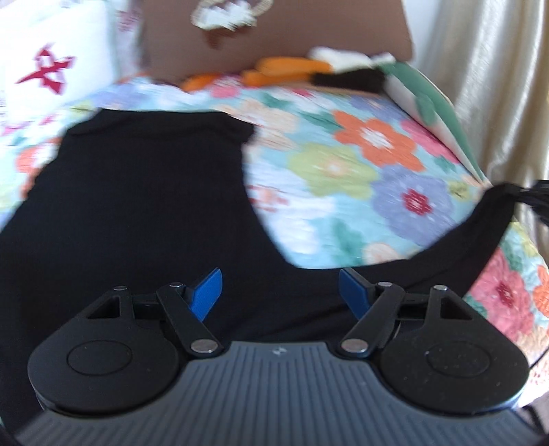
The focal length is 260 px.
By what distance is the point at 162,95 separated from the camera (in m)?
0.410

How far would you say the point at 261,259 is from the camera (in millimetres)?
235

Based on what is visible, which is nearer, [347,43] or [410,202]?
[410,202]

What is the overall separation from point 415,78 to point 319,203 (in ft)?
1.450

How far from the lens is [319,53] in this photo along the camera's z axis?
46.5cm

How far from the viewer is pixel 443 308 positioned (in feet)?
0.255

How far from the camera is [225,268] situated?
0.224 m

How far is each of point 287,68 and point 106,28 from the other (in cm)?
41.2

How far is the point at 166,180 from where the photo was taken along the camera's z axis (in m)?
0.283

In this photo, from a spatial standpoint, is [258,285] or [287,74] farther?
[287,74]

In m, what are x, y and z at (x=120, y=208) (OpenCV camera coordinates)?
(-0.173, -0.004, 0.245)

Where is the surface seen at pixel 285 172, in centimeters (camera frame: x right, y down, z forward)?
(1.0, -5.2, 33.7)

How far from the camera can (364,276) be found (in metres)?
0.238

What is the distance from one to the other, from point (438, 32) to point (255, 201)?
99.5 centimetres

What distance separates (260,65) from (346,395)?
0.494 m

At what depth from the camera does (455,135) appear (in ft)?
1.359

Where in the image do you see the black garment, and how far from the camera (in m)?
[144, 220], 0.243 m

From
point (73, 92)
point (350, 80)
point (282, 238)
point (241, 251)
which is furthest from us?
point (350, 80)
